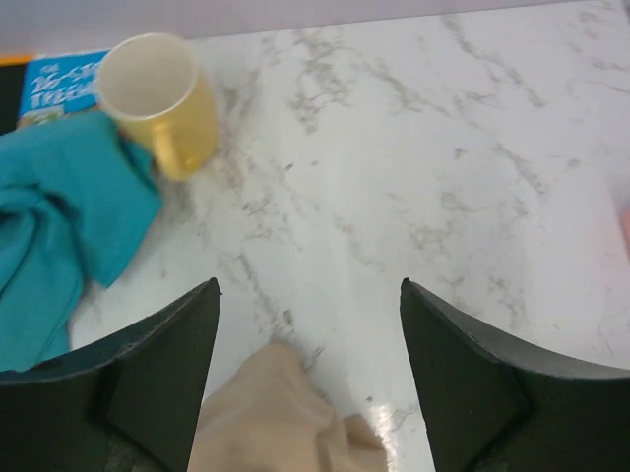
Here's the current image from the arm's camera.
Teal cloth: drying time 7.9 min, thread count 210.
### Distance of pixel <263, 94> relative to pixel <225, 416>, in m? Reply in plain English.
Taking depth into account, pixel <225, 416> and pixel <263, 94> are 0.310 m apart.

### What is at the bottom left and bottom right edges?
Those are the black fingers of the gripper.

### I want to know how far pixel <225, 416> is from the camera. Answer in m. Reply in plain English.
The estimated depth of pixel <225, 416> from the camera is 0.248 m.

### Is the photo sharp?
No, it looks soft and somewhat blurry.

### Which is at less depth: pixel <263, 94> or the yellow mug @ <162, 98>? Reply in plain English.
For pixel <263, 94> versus the yellow mug @ <162, 98>, closer to the camera is the yellow mug @ <162, 98>.

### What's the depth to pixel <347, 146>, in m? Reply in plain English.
Pixel <347, 146> has a depth from the camera of 0.386 m.

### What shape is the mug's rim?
Round

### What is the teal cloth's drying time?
7.9 min

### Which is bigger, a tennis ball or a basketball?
A basketball is bigger than a tennis ball.

